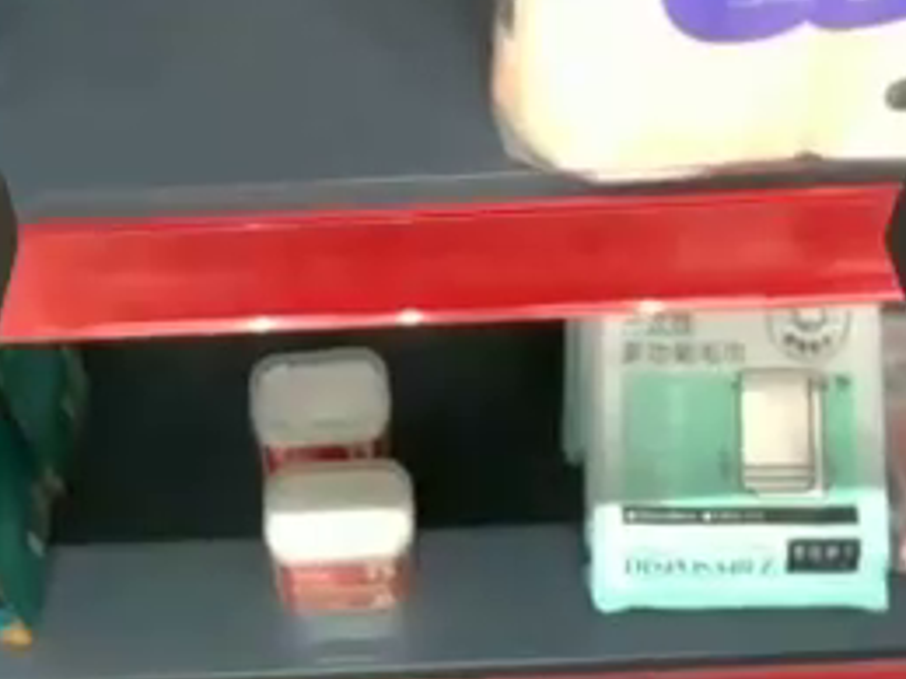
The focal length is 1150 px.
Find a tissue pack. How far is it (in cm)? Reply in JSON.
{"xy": [729, 428], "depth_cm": 67.2}
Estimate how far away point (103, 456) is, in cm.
73.8
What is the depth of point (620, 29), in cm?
31.9
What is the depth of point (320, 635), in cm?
66.6
